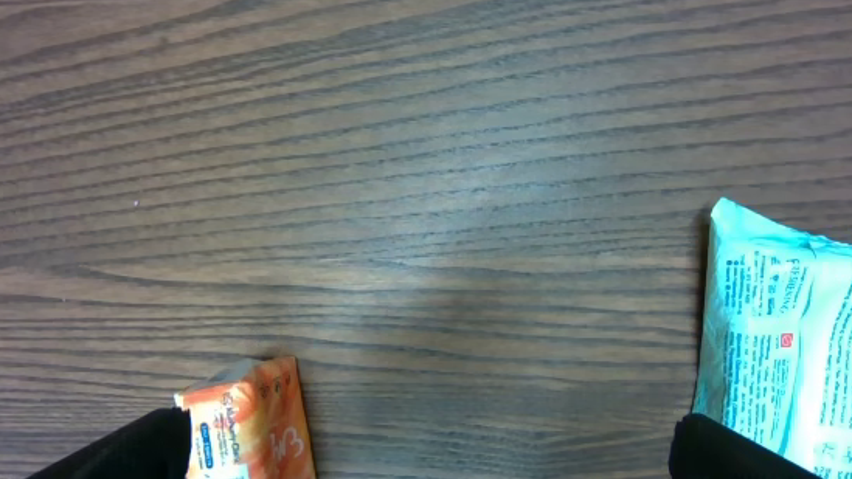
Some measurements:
If the picture were rotated 90 degrees clockwise, would the teal packet at x=818, y=315 appear above or below the orange packet at x=249, y=475?
[a] above
[b] below
=> b
Scanning this photo from bottom to top, which do you reach first, the teal packet at x=818, y=315 or the orange packet at x=249, y=475?
[a] the orange packet
[b] the teal packet
=> a
Which way would you flick the orange packet at x=249, y=475, right or left from the camera's view, to widen its gap to the teal packet at x=818, y=315?
[a] right
[b] left
=> b
